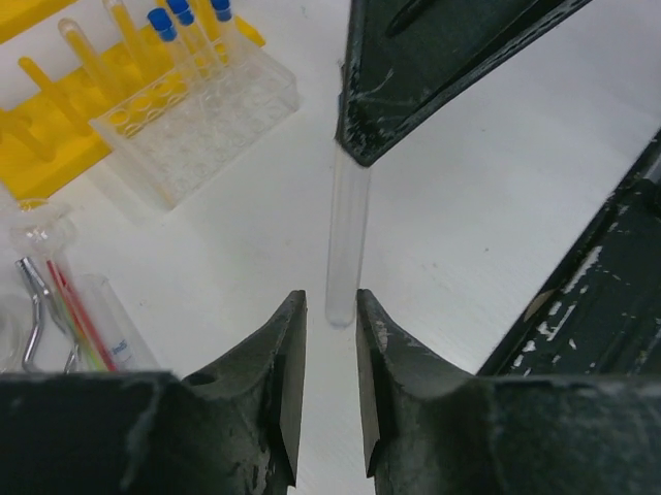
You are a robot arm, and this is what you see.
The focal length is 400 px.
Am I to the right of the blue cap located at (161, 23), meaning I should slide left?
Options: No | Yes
Yes
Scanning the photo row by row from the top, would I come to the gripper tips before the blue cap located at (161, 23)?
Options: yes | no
no
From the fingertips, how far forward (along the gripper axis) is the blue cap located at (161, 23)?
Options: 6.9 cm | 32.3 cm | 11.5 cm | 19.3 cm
19.3 cm
